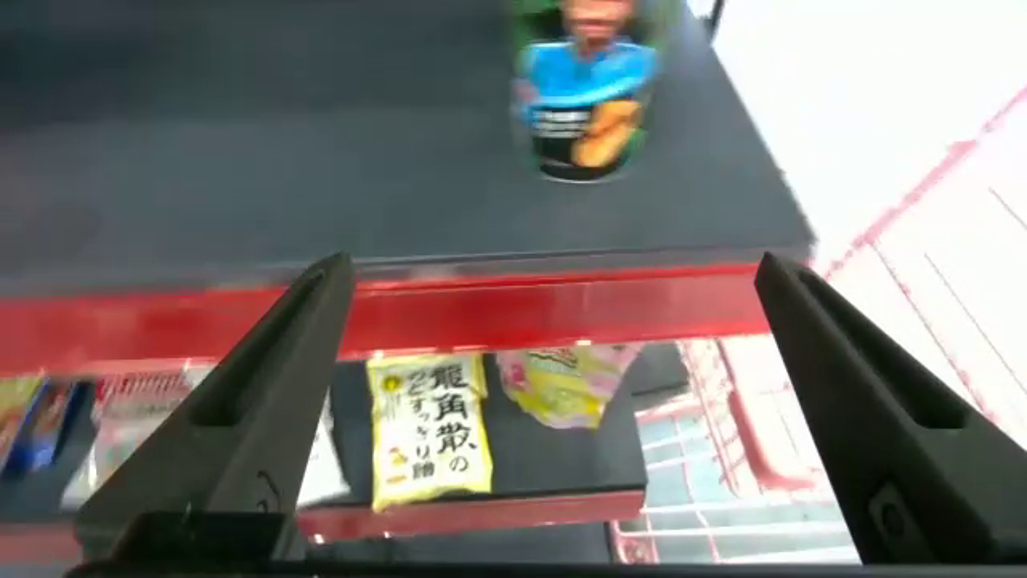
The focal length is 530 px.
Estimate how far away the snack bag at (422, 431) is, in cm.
62.7
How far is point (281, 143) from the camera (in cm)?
29.0
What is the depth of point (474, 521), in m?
0.600
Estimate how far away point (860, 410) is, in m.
0.083
